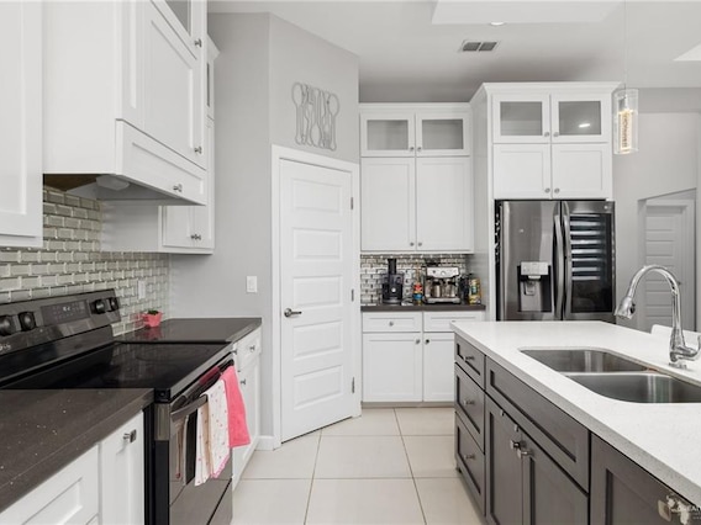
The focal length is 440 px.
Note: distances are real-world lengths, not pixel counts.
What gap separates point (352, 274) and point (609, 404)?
8.56ft

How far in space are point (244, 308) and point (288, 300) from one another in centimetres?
31

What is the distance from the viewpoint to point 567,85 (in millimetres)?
3705

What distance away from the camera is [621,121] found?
2.05 metres

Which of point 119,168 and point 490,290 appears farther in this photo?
point 490,290

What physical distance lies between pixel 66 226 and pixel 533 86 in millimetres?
3550

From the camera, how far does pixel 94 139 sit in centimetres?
138

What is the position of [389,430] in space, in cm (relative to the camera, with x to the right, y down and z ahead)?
(30, 131, 340)

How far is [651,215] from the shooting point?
5.47m

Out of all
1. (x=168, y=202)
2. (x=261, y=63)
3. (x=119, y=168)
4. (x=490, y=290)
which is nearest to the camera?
(x=119, y=168)

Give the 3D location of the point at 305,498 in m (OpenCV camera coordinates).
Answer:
(-0.25, 1.30, 2.43)

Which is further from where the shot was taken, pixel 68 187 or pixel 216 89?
pixel 216 89

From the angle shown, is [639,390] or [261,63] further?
[261,63]

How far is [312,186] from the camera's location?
11.0 ft

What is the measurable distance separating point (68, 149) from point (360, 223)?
2.91 m

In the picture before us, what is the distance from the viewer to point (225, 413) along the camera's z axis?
71.2 inches

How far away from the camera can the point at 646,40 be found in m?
3.50

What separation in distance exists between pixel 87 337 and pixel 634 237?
5.30 metres

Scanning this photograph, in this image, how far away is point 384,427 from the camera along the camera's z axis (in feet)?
11.4

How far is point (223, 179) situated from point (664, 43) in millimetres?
3667

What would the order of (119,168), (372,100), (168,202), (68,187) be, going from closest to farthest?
(119,168)
(68,187)
(168,202)
(372,100)

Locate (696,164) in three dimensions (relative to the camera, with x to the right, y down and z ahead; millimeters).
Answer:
(3541, -1003, 4477)

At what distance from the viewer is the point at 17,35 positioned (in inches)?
45.6
